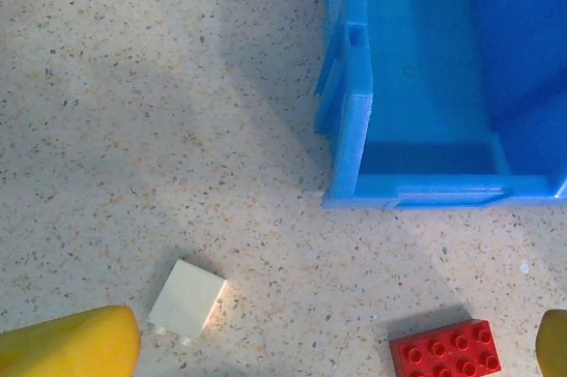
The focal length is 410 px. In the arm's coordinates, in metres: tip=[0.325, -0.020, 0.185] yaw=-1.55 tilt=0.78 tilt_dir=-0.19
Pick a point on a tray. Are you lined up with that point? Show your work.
Tray: pixel (445, 189)
Going straight down, the gripper lands at: (281, 312)
Offset right in the image ≈ 0.093 m
Offset up in the image ≈ 0.073 m
Image right, in the arm's axes = (cos(yaw), sin(yaw)) = (cos(-1.55), sin(-1.55)) = (0.021, -1.000)
Image up, in the arm's axes = (-sin(yaw), cos(yaw)) = (1.000, 0.021)
Move = offset right · image right + offset up · image up = 0.093 · (0.021, -1.000) + 0.073 · (1.000, 0.021) = (0.075, -0.091) m
Goal = tip + move = (0.325, -0.020) + (0.075, -0.091) = (0.400, -0.111) m
Length of the move = √(0.075² + (-0.091)²) = 0.118 m
Lined up (within 0.02 m)? 0.118 ≥ 0.02, so no
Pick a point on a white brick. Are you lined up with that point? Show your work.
White brick: pixel (187, 302)
Going straight down, the gripper lands at: (281, 312)
Offset right in the image ≈ -0.056 m
Offset up in the image ≈ 0.006 m
Image right, in the arm's axes = (cos(yaw), sin(yaw)) = (cos(-1.55), sin(-1.55)) = (0.021, -1.000)
Image up, in the arm's axes = (-sin(yaw), cos(yaw)) = (1.000, 0.021)
Move = offset right · image right + offset up · image up = -0.056 · (0.021, -1.000) + 0.006 · (1.000, 0.021) = (0.005, 0.056) m
Goal = tip + move = (0.325, -0.020) + (0.005, 0.056) = (0.330, 0.036) m
Length of the move = √(0.005² + 0.056²) = 0.056 m
Lined up (within 0.02 m)? 0.056 ≥ 0.02, so no
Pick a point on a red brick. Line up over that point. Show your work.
Red brick: pixel (445, 356)
Going straight down, the gripper lands at: (281, 312)
Offset right in the image ≈ 0.101 m
Offset up in the image ≈ -0.025 m
Image right, in the arm's axes = (cos(yaw), sin(yaw)) = (cos(-1.55), sin(-1.55)) = (0.021, -1.000)
Image up, in the arm's axes = (-sin(yaw), cos(yaw)) = (1.000, 0.021)
Move = offset right · image right + offset up · image up = 0.101 · (0.021, -1.000) + (-0.025) · (1.000, 0.021) = (-0.023, -0.102) m
Goal = tip + move = (0.325, -0.020) + (-0.023, -0.102) = (0.302, -0.122) m
Length of the move = √((-0.023)² + (-0.102)²) = 0.105 m
Already lined up (within 0.02 m)? 0.105 ≥ 0.02, so no
